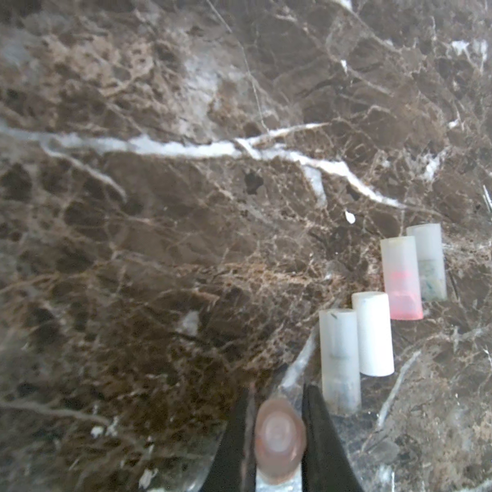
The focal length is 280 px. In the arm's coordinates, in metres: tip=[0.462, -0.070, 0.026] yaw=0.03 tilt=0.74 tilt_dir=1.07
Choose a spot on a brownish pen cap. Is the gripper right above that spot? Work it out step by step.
Brownish pen cap: at (280, 438)
Spot straight below the gripper: (265, 391)
Gap right in the picture: about -0.007 m (measured in the arm's xy plane; from this camera angle, the point appears right of the landing spot)
Gap up in the picture: about -0.002 m
Picture right, in the arm's axes = (cos(yaw), sin(yaw)) = (cos(0.03), sin(0.03)) = (1.000, 0.030)
Picture up, in the arm's axes = (-sin(yaw), cos(yaw)) = (-0.030, 1.000)
Move = gap right * picture right + gap up * picture up = -0.007 * (1.000, 0.030) + (-0.002) * (-0.030, 1.000) = (-0.007, -0.002) m
New position = tip + move = (0.462, -0.070) + (-0.007, -0.002) = (0.455, -0.072) m
Distance to move = sqrt((-0.007)^2 + (-0.002)^2) = 0.007 m
Lined up (within 0.02 m)? 0.007 < 0.02, so yes
